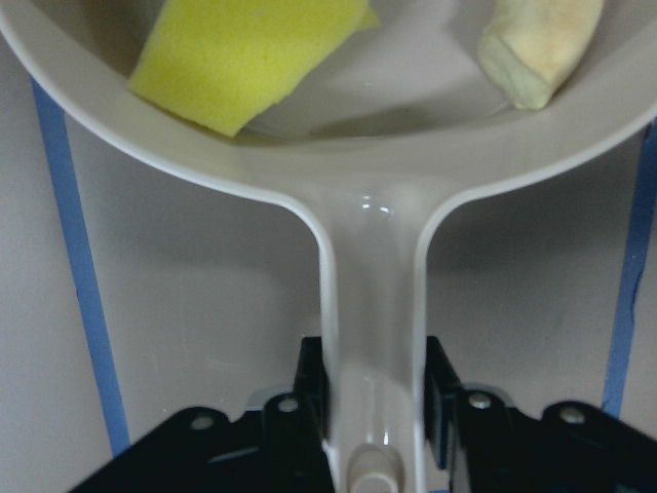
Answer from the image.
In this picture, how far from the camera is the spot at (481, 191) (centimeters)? 13.4
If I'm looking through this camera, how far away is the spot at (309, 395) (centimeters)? 11.9
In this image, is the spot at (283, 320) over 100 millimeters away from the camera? yes
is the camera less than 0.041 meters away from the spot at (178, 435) no
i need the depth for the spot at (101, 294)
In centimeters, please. 20.6
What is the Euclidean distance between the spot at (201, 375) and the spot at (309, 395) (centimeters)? 11.6
